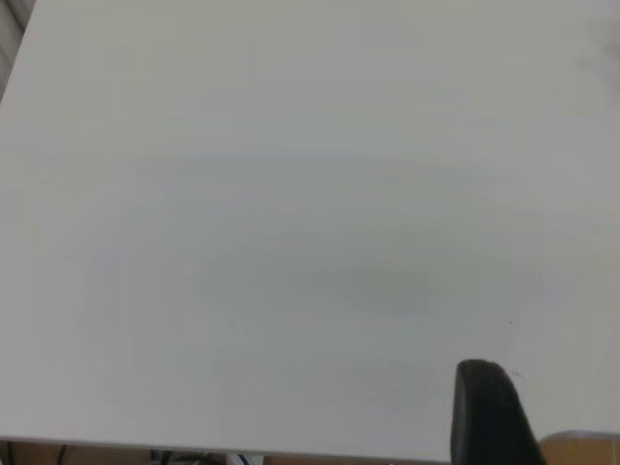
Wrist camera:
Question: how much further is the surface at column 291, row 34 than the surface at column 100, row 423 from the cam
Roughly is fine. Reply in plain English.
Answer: by 144 millimetres

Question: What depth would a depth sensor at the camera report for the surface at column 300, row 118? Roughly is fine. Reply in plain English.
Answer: I'd say 567 millimetres.

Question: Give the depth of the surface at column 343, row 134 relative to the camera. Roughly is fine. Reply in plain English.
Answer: The camera is 558 millimetres from the surface at column 343, row 134.

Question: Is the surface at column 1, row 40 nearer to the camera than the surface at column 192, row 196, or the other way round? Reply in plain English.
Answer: The closer one is the surface at column 192, row 196.

